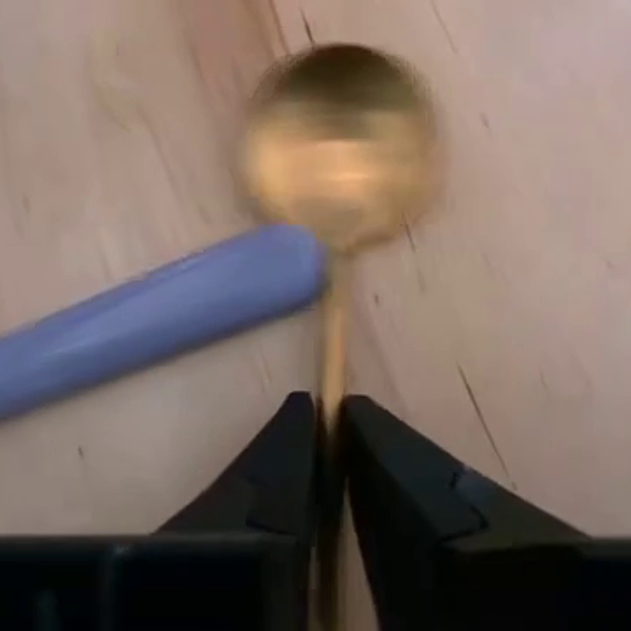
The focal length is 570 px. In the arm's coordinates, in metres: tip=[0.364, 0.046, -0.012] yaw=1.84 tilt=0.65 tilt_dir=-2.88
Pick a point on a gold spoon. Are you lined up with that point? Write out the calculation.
Gold spoon: at (339, 144)
Where the gripper would land if lowered straight down: (335, 417)
Offset right in the image ≈ 0.002 m
Offset up in the image ≈ 0.056 m
Image right, in the arm's axes = (cos(yaw), sin(yaw)) = (cos(1.84), sin(1.84)) = (-0.266, 0.964)
Image up, in the arm's axes = (-sin(yaw), cos(yaw)) = (-0.964, -0.266)
Move = offset right · image right + offset up · image up = 0.002 · (-0.266, 0.964) + 0.056 · (-0.964, -0.266) = (-0.055, -0.013) m
New position = tip + move = (0.364, 0.046) + (-0.055, -0.013) = (0.309, 0.033) m
Distance to move = √((-0.055)² + (-0.013)²) = 0.057 m
Lined up (within 0.02 m)? 0.057 ≥ 0.02, so no
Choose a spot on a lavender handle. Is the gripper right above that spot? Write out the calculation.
Lavender handle: at (114, 333)
Where the gripper would land if lowered straight down: (335, 417)
Offset right in the image ≈ -0.043 m
Offset up in the image ≈ 0.015 m
Image right, in the arm's axes = (cos(yaw), sin(yaw)) = (cos(1.84), sin(1.84)) = (-0.266, 0.964)
Image up, in the arm's axes = (-sin(yaw), cos(yaw)) = (-0.964, -0.266)
Move = offset right · image right + offset up · image up = -0.043 · (-0.266, 0.964) + 0.015 · (-0.964, -0.266) = (-0.003, -0.045) m
New position = tip + move = (0.364, 0.046) + (-0.003, -0.045) = (0.361, 0.001) m
Distance to move = √((-0.003)² + (-0.045)²) = 0.045 m
Lined up (within 0.02 m)? 0.045 ≥ 0.02, so no
